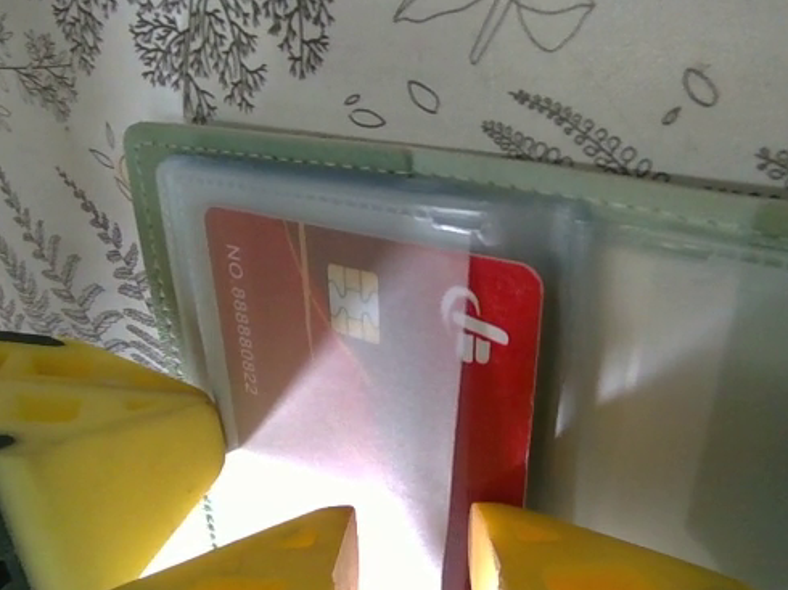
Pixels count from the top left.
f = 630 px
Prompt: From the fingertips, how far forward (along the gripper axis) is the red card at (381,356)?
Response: Roughly 9 mm ahead of the tips.

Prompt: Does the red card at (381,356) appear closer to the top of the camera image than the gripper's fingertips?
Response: Yes.

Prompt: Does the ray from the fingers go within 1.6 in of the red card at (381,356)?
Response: Yes.

